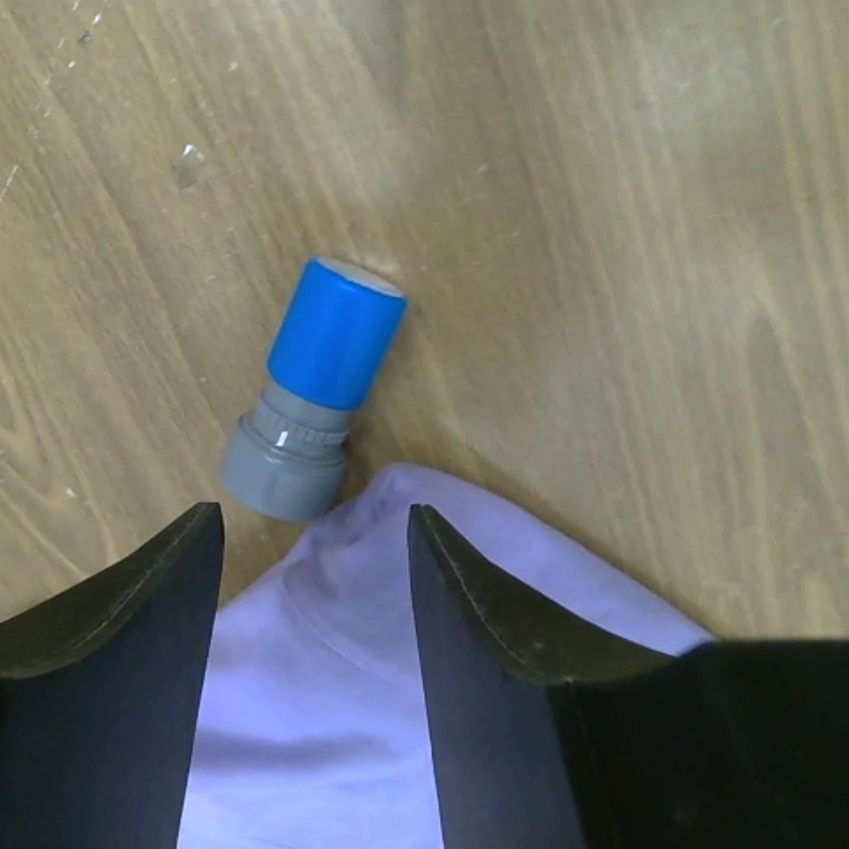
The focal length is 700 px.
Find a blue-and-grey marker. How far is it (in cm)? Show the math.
Location: (287, 464)
Edge pixels: (269, 375), (358, 408)
Apparent size = sqrt((358 - 269)**2 + (408 - 375)**2) = 95 px
Real size ~ 2.4 cm
Distance = focal length * real size / apparent size = 700 * 2.4 / 95 = 17.7 cm
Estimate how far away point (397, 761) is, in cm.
20.2
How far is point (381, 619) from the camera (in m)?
0.174
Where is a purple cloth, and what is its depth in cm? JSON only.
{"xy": [310, 743], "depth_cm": 19.6}
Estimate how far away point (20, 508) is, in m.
0.229
